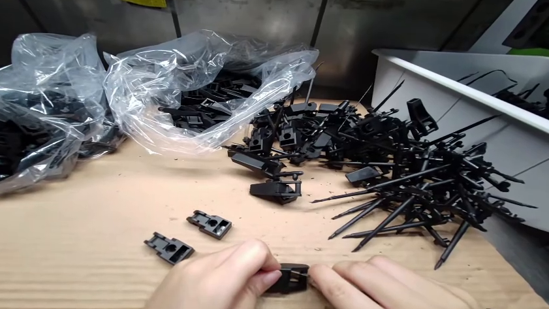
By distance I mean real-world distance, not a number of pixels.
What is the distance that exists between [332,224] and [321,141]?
4.35 inches

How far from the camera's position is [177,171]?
23.6cm

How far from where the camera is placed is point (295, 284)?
150mm

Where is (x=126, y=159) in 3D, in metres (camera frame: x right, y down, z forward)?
(-0.184, 0.008, 0.242)

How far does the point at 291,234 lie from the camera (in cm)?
18.5

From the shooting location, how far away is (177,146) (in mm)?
210

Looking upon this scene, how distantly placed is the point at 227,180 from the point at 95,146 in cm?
17.3

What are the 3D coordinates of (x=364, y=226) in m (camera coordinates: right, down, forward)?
(0.085, 0.093, 0.202)

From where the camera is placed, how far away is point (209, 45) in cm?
31.6

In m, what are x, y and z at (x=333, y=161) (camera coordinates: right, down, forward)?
(0.074, 0.013, 0.272)

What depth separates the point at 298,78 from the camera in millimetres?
275

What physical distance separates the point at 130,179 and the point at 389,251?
276mm

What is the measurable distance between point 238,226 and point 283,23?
23.47 inches

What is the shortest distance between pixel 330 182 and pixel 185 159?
7.15 inches

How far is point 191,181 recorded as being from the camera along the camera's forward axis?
8.92 inches

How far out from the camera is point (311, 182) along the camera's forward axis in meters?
0.244

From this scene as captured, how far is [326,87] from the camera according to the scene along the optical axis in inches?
21.10
